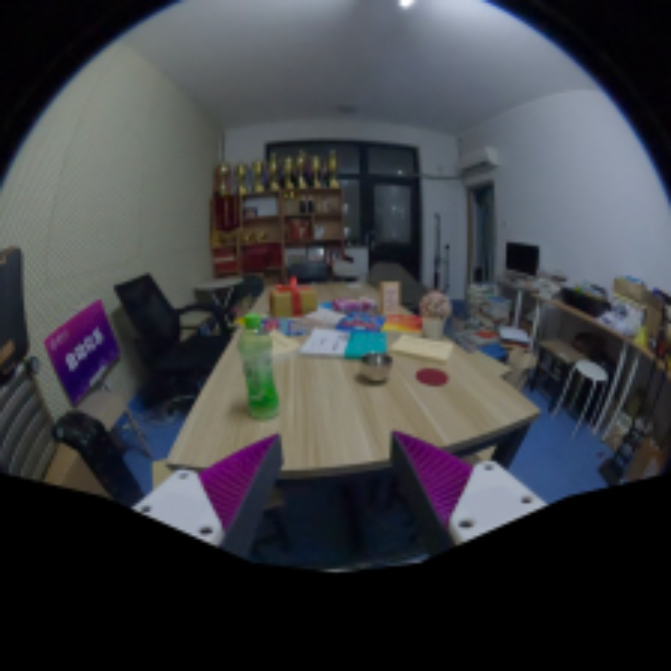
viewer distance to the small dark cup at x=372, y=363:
0.7 m.
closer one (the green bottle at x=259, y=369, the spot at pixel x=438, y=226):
The green bottle at x=259, y=369.
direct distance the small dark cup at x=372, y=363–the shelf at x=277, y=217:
3.0 m.
